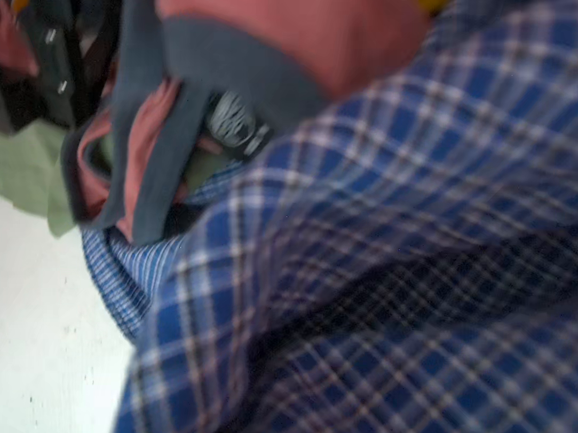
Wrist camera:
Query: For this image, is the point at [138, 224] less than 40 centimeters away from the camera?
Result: yep
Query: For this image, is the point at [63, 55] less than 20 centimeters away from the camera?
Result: yep
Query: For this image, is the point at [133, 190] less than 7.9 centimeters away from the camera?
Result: nope
